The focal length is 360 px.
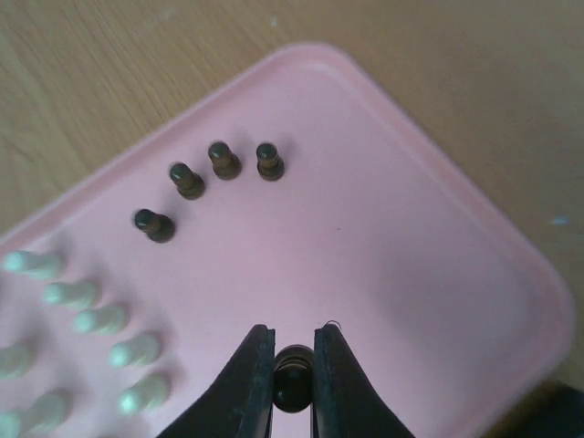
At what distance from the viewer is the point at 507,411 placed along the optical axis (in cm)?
17.3

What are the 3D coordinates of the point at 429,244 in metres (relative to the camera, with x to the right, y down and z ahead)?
(0.075, 0.014, 0.195)

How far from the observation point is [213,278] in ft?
0.64

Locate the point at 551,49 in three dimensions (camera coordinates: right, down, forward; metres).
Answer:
(0.165, -0.108, 0.226)

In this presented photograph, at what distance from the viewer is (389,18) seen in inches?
9.36

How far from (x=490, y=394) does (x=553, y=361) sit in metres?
0.04

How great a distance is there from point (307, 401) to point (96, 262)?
0.535ft

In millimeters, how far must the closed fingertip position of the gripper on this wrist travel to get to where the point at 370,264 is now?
107

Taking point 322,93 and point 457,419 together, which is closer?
point 457,419

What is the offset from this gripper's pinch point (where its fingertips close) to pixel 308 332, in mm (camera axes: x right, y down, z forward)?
(7, 26, 91)

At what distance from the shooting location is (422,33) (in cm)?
23.3

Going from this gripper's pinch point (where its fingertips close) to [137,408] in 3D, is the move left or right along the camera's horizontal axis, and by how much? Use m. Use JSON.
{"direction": "left", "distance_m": 0.071}

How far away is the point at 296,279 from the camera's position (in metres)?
0.19

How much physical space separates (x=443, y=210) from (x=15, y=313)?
0.24 m

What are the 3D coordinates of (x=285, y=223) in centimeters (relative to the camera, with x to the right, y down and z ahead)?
(-0.4, 0.3, 20.2)

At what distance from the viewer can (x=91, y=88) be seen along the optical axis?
0.774 ft

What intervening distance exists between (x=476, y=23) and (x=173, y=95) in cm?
20.5

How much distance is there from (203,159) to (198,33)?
0.315 feet

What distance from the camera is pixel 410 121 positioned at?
0.664ft

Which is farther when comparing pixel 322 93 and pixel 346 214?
pixel 322 93

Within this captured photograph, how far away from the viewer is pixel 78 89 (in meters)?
0.24

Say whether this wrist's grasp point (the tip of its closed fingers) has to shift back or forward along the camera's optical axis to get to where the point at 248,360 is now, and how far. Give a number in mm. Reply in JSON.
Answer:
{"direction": "back", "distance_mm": 28}

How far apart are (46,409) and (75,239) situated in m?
0.09

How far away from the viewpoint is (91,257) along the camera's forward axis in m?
0.20

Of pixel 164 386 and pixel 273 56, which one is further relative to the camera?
pixel 273 56
